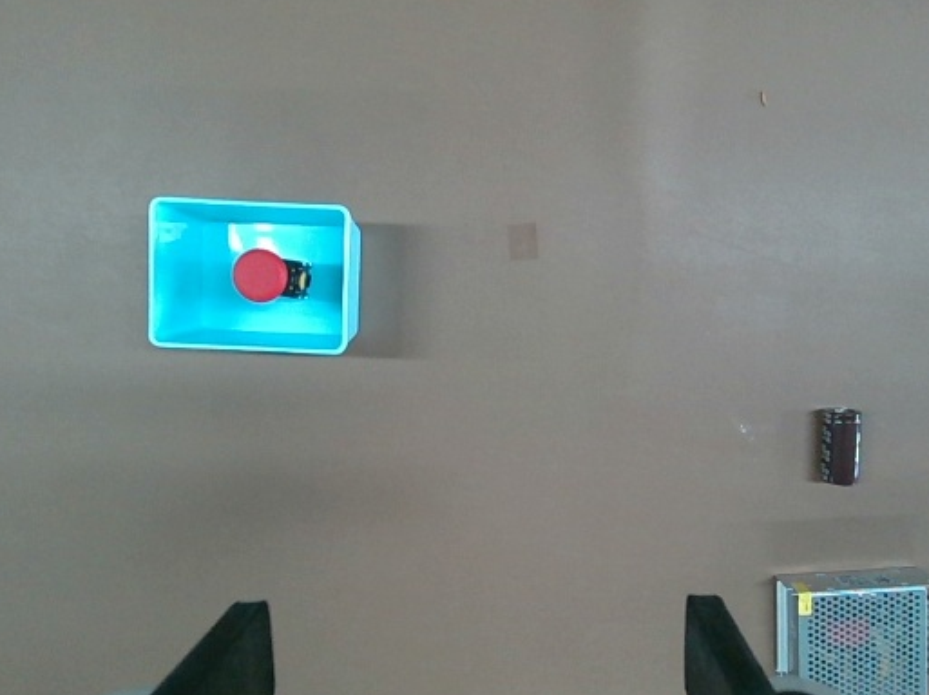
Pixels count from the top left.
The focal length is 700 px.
- In gripper-forward terms, how far away is the red button near (261, 270) from the tips? I need it in mm.
- 343 mm
- in the cam frame, jaws up or down toward the red button near (261, 270)
- up
- For alignment with the red button near (261, 270), is a left correction of the hand required?
- yes
